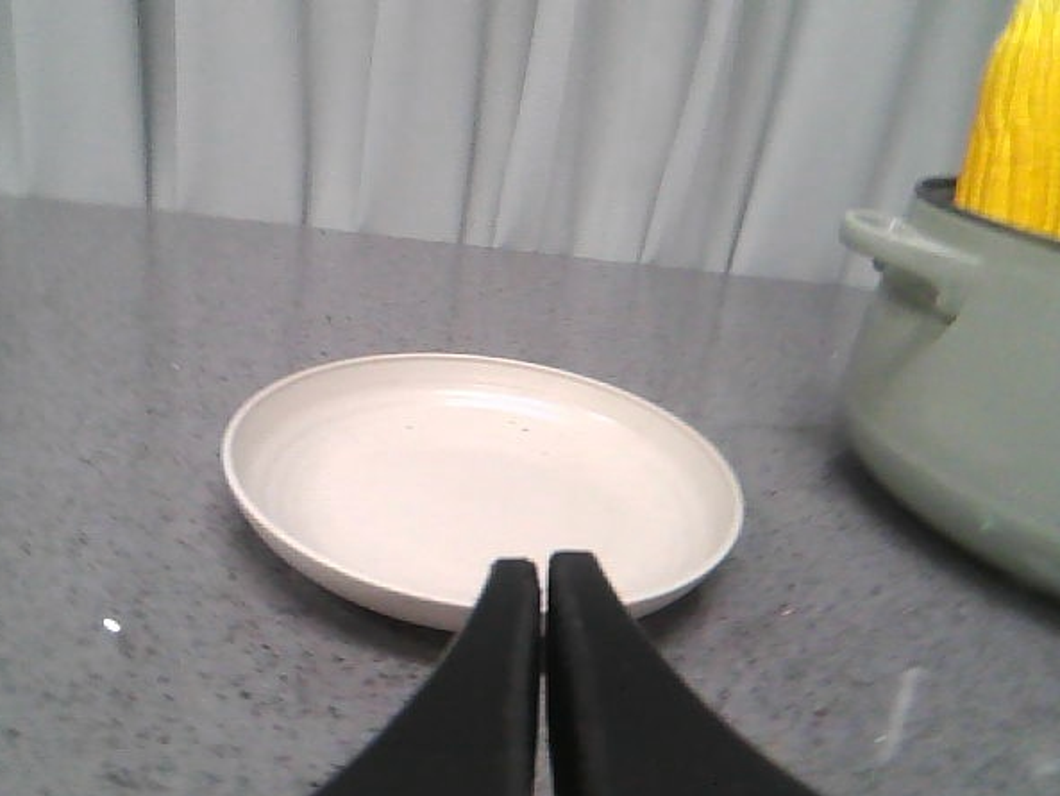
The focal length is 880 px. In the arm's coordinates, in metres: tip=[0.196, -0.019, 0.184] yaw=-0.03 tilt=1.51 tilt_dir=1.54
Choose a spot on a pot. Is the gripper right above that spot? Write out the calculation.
Pot: at (991, 371)
Spot straight below the gripper: below the image
Gap right in the image ≈ 0.183 m
Gap up in the image ≈ 0.213 m
Image right, in the arm's axes = (cos(yaw), sin(yaw)) = (cos(-0.03), sin(-0.03)) = (1.000, -0.030)
Image up, in the arm's axes = (-sin(yaw), cos(yaw)) = (0.030, 1.000)
Move = gap right * image right + gap up * image up = 0.183 * (1.000, -0.030) + 0.213 * (0.030, 1.000) = (0.189, 0.208) m
Target = tip + move = (0.196, -0.019) + (0.189, 0.208) = (0.385, 0.189) m
Length of the move = sqrt(0.189^2 + 0.208^2) = 0.281 m
Lined up (within 0.02 m)? 0.281 >= 0.02, so no
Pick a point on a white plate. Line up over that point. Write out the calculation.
White plate: at (390, 473)
Spot straight below the gripper: below the image
Gap right in the image ≈ -0.044 m
Gap up in the image ≈ 0.204 m
Image right, in the arm's axes = (cos(yaw), sin(yaw)) = (cos(-0.03), sin(-0.03)) = (1.000, -0.030)
Image up, in the arm's axes = (-sin(yaw), cos(yaw)) = (0.030, 1.000)
Move = gap right * image right + gap up * image up = -0.044 * (1.000, -0.030) + 0.204 * (0.030, 1.000) = (-0.038, 0.205) m
Target = tip + move = (0.196, -0.019) + (-0.038, 0.205) = (0.158, 0.186) m
Length of the move = sqrt((-0.038)^2 + 0.205^2) = 0.208 m
Lined up before the move (within 0.02 m)? 0.208 >= 0.02, so no
